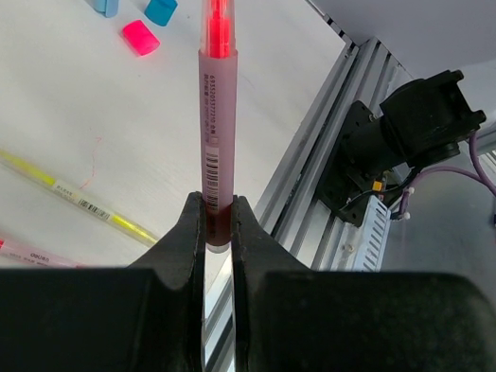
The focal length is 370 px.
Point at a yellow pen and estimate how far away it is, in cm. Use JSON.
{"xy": [67, 196], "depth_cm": 27.1}
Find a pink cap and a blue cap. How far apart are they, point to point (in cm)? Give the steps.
Pink cap: pixel (140, 36), depth ≈ 36.2 cm
Blue cap: pixel (159, 6), depth ≈ 38.2 cm
Difference in the image plane ≈ 4.1 cm
Depth difference = 38.2 - 36.2 = 2.0 cm
Straight-line distance = √(difference in the image plane² + depth difference²) = √(4.1² + 2.0²) = 4.6 cm
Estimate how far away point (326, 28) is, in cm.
60.1
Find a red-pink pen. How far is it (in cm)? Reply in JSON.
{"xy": [216, 117], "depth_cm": 11.0}
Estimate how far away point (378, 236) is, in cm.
45.2
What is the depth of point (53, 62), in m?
0.315
